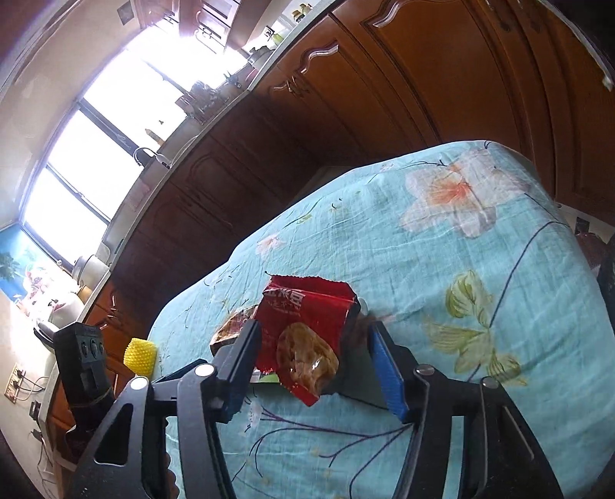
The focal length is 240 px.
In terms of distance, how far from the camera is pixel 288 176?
4.465ft

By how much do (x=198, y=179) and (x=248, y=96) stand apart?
1.816 feet

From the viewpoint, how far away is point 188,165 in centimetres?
110.5

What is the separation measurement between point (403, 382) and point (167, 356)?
0.433m

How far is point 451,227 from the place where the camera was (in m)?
0.133

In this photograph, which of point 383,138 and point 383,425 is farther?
point 383,138

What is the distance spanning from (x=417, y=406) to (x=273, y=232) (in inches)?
10.80

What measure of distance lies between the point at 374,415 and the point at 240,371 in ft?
0.248

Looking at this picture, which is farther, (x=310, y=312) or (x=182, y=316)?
(x=182, y=316)

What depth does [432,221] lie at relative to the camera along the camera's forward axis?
0.147m

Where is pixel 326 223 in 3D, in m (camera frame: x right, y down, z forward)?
(0.014, -0.038, 0.234)

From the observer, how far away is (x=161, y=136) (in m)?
1.309

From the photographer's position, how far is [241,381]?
8.3 centimetres

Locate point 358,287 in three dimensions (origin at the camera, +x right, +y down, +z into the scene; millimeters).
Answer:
(33, 18, 163)

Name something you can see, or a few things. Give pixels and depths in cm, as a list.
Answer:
- red wrapper [303, 326]: 12.4 cm

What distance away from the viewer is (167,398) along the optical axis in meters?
0.061

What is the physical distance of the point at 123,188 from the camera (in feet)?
4.488
